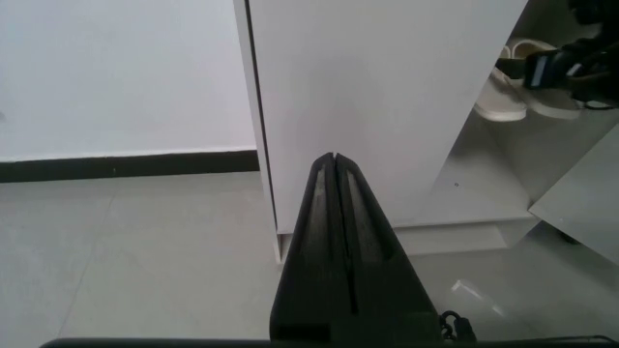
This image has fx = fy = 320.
In this image, the depth of the spot at (x=153, y=73) is roughly 62.3 cm.
Of the spot at (x=143, y=172) and the spot at (x=429, y=126), the one nearer the lens is the spot at (x=429, y=126).
In camera coordinates, the spot at (x=236, y=129) has a depth of 73.4 cm.
